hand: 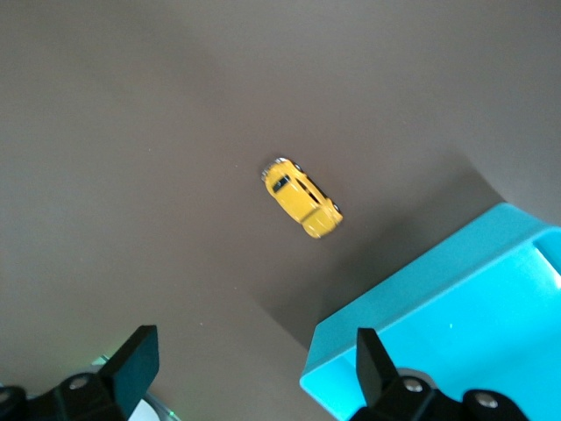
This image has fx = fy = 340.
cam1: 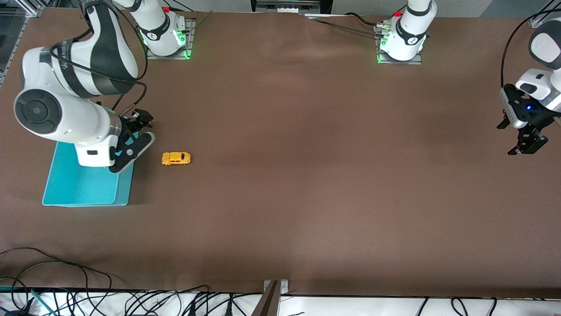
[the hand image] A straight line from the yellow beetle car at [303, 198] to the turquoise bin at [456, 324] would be 28cm long.
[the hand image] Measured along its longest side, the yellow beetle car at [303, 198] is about 11cm.
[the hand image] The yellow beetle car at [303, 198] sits 41cm from the camera.
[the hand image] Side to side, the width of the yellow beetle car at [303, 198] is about 5cm.
